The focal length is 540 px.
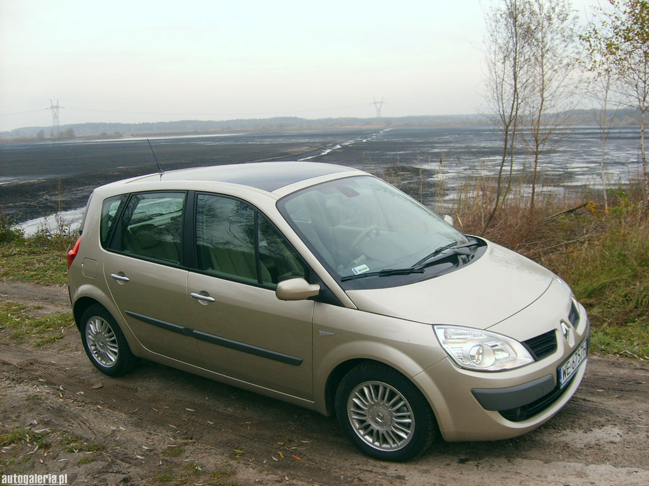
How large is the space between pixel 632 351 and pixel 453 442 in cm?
239

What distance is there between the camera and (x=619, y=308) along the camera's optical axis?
566 cm

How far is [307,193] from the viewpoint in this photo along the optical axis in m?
4.00

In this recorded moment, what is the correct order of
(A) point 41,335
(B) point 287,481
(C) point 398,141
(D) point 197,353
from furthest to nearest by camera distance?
(C) point 398,141, (A) point 41,335, (D) point 197,353, (B) point 287,481

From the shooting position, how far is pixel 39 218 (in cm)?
1560

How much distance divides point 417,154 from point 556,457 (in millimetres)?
28682

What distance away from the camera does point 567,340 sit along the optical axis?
3.39 meters

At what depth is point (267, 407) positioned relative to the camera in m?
4.22

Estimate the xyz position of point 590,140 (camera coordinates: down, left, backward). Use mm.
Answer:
(-7703, -19971, -40558)

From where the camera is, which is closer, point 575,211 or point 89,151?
point 575,211

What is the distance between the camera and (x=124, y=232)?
181 inches

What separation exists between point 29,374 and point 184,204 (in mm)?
2453

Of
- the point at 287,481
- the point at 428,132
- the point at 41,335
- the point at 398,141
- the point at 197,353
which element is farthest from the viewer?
the point at 428,132

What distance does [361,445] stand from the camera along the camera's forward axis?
3.42 metres

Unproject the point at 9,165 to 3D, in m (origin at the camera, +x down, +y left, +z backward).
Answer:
(-5.82, 23.54, -40.43)

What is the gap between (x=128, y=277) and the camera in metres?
4.43

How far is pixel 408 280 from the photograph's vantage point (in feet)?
11.4

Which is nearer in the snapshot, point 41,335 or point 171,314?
point 171,314

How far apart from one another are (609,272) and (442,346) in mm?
4039

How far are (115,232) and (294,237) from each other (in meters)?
1.94

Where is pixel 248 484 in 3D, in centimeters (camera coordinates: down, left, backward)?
(144, 45, -323)

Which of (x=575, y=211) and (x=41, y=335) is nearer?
(x=41, y=335)

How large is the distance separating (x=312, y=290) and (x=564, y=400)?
5.60ft
